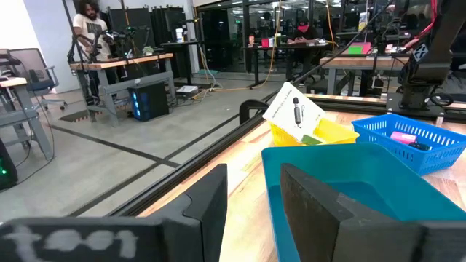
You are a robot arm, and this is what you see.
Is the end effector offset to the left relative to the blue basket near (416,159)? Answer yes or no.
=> yes
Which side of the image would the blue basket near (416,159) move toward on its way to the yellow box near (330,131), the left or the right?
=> left
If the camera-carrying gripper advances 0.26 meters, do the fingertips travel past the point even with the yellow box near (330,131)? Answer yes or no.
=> no
